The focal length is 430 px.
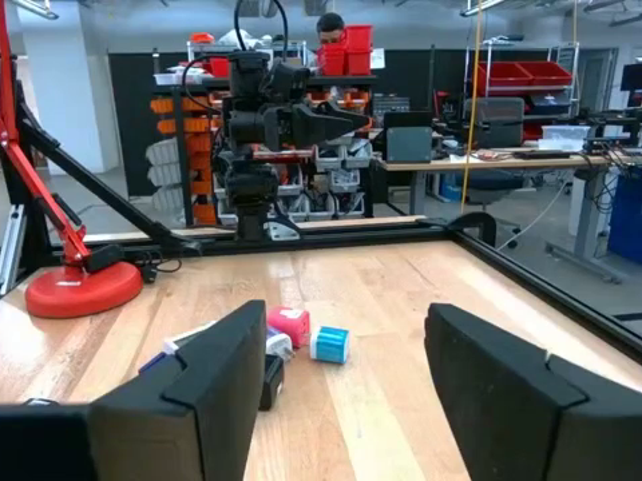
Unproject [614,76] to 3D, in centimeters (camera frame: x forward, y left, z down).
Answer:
(519.7, -341.6, -190.8)

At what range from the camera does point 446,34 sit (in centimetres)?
511.8

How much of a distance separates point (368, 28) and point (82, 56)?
3896mm

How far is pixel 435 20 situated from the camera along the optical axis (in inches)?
199.82

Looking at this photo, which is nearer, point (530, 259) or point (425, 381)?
point (425, 381)

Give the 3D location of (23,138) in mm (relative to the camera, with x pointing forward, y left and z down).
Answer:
(628, 445, -153)

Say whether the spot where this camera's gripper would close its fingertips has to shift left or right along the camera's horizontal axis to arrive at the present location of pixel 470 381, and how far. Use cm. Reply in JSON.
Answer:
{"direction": "right", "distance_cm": 2.3}

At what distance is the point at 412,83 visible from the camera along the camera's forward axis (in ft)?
15.744

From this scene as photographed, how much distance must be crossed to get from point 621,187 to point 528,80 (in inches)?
63.58

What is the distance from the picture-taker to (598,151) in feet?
8.816

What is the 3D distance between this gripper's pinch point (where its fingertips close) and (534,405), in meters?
0.051

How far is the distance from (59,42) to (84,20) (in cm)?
36.7

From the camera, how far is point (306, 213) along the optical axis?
2458 mm

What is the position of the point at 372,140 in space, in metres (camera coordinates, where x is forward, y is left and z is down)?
(2.526, -0.293, -0.572)

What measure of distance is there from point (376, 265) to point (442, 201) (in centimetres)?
327.8

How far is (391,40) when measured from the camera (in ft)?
16.652

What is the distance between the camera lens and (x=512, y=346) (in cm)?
7.9

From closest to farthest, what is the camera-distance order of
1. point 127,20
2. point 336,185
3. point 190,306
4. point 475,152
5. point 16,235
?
point 190,306 < point 16,235 < point 336,185 < point 475,152 < point 127,20

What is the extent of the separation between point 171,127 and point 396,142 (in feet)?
4.352

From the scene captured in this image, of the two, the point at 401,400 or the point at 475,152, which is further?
the point at 475,152

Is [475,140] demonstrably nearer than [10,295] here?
No

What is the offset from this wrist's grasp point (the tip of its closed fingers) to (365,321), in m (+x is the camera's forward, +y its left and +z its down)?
(0.409, -0.047, 0.076)

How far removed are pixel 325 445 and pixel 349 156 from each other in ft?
7.050

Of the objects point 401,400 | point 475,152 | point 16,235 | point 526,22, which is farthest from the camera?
point 526,22

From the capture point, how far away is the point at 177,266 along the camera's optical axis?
69.3cm

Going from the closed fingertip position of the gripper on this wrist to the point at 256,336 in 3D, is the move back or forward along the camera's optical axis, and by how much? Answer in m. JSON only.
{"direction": "back", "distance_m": 0.021}

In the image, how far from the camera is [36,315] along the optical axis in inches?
20.94
